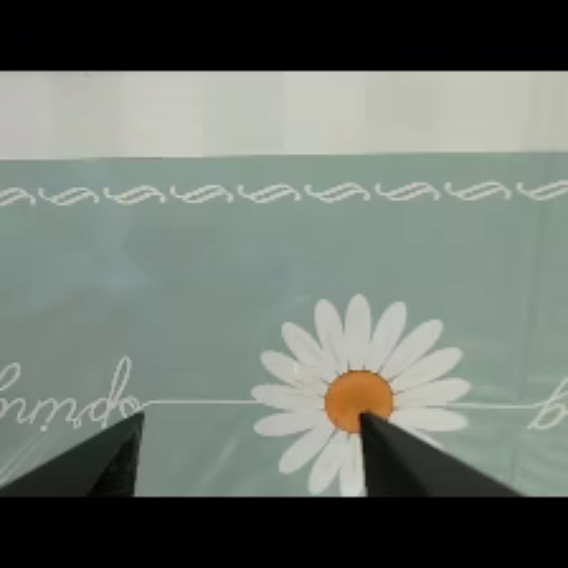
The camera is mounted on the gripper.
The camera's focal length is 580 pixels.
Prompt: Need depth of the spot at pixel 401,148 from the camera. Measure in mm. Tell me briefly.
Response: The spot at pixel 401,148 lies at roughly 298 mm from the camera.

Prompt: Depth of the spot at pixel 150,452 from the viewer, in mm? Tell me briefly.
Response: The spot at pixel 150,452 has a depth from the camera of 347 mm.

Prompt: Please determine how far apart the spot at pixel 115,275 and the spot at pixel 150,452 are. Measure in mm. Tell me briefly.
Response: Straight-line distance, the spot at pixel 115,275 to the spot at pixel 150,452: 109 mm.

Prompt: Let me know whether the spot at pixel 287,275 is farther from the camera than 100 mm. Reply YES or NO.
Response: YES

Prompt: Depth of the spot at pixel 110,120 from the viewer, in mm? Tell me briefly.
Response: The distance from the camera to the spot at pixel 110,120 is 301 mm.

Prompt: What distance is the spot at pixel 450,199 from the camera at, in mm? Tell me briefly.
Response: The range from the camera to the spot at pixel 450,199 is 303 mm.

